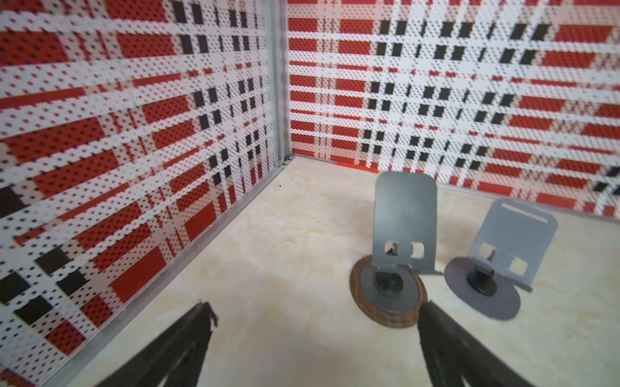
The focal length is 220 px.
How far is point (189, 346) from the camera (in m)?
0.079
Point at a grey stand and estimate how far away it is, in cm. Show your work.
Position in the image: (517, 231)
Edges: (471, 306), (534, 208)
Span in pixels = √((534 - 471)² + (306 - 208)²) = 117 px
Physical span ≈ 12.8 cm
Depth = focal length × physical span / span in pixels = 220 × 12.8 / 117 = 24.1 cm
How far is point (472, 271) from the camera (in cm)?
30.2
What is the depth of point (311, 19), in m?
0.453
